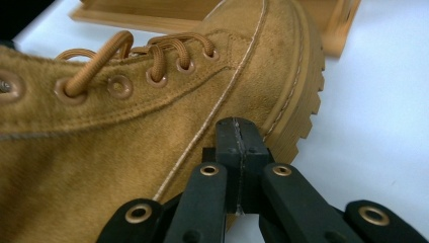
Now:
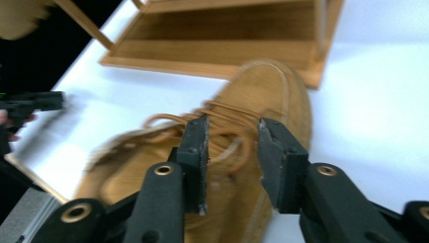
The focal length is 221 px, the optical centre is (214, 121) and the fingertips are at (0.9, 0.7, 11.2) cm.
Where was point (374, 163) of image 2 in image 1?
[413, 158]
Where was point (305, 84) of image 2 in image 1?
[322, 50]
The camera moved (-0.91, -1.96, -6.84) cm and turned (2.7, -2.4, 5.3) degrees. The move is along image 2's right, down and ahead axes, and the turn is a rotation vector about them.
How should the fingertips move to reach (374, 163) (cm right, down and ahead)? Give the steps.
Same point in image 1: (413, 158)
Lens distortion: small
Corrected for the turn = (413, 158) rotated by (-2.7, 2.4, -5.3) degrees = (435, 151)
Parallax in x = 435 - 374 = 61 px
Pixels from centre = 435 - 214 = 221 px
Depth = (focal length * move right - pixels from centre * move ahead) / parallax = (221 * (-0.91) - 221 * (-6.84)) / 61 = (-201.11 - (-1511.64)) / 61 = 1310.53 / 61 = 21.5 cm
Right of the camera ~ 15.8 cm
Down from the camera ~ 4.2 cm
From the fingertips = (right, down, depth) - fingertips = (15.8, 4.2, 21.5) - (0.9, 0.7, 11.2) = (14.9, 3.5, 10.3) cm
Would the fingertips close on that exact spot? no
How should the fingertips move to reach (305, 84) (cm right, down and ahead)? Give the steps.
Same point in image 1: (322, 50)
Lens distortion: small
Corrected for the turn = (322, 50) rotated by (-2.7, 2.4, -5.3) degrees = (325, 50)
Parallax in y = 50 - 84 = -34 px
Pixels from centre = 50 - 121 = -71 px
Depth = (focal length * move down - pixels from centre * move ahead) / parallax = (221 * (-1.96) - (-71) * (-6.84)) / (-34) = (-433.16 - 485.64) / (-34) = -918.8 / (-34) = 27.0 cm
Right of the camera = (x - centre x) * depth / focal length = (305 - 214) * 27.0 / 221 = 11.1 cm
Down from the camera = (y - centre y) * depth / focal length = (84 - 121) * 27.0 / 221 = -4.5 cm
From the fingertips = (right, down, depth) - fingertips = (11.1, -4.5, 27.0) - (0.9, 0.7, 11.2) = (10.2, -5.2, 15.8) cm
Would the fingertips close on that exact spot? no
